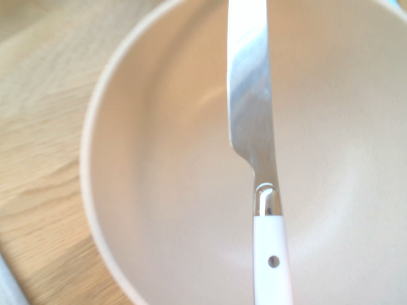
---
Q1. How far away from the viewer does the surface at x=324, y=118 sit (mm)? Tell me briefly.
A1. The camera is 278mm from the surface at x=324, y=118.

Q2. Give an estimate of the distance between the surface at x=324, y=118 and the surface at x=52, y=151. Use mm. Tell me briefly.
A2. ~198mm

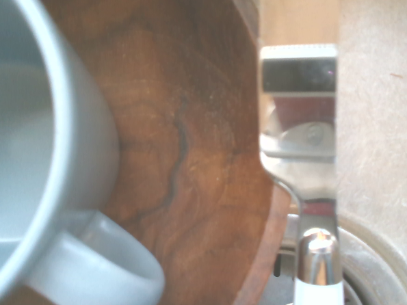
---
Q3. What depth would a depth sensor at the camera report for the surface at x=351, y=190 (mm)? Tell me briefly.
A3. Its depth is about 167mm.

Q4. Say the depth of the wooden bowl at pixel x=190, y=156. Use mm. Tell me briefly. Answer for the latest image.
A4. It's roughly 159mm from the lens.

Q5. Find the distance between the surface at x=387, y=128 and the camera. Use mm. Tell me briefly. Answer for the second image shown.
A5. Roughly 167mm from the viewpoint.

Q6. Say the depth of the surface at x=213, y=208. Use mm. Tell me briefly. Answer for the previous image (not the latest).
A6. Maybe 266mm.

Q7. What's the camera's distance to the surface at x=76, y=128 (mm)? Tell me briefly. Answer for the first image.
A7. Close to 286mm.

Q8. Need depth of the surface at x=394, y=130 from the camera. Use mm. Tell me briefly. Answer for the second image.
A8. 167mm or so.

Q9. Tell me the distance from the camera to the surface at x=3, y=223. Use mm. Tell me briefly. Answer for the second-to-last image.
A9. 272mm, roughly.

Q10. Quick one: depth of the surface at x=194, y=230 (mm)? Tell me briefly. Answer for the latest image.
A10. Looks like 155mm.

